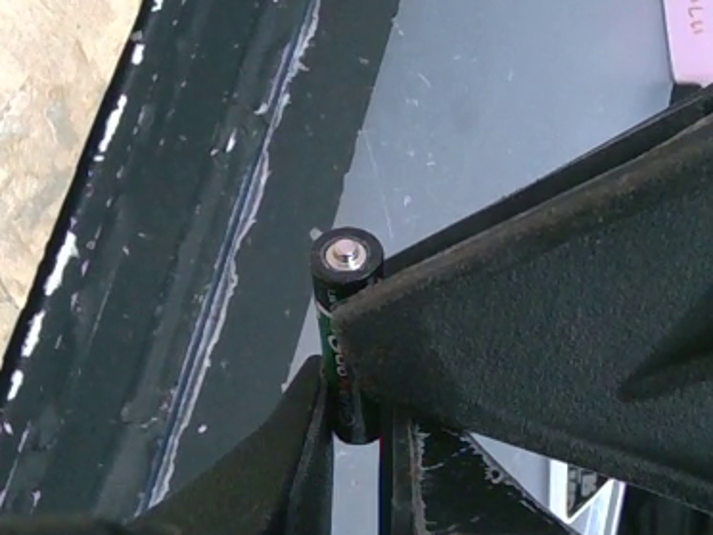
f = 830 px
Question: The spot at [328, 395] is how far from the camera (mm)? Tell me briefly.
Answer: Its depth is about 120 mm.

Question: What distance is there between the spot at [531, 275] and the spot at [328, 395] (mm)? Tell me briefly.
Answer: Looks like 39 mm.

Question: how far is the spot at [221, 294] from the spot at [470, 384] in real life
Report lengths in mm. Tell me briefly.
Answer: They're about 206 mm apart.

